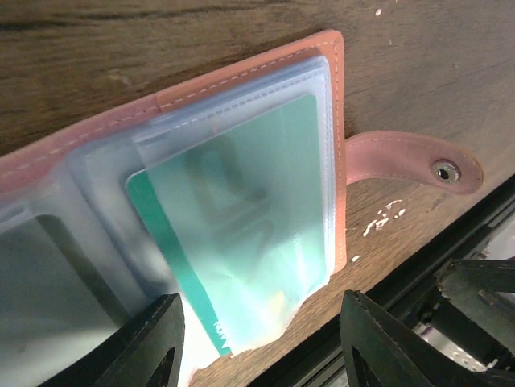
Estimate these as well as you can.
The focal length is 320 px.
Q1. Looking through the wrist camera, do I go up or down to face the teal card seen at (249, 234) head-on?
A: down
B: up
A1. B

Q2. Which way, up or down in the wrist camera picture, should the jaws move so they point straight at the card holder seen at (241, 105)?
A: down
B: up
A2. B

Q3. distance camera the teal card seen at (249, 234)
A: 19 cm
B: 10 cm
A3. B

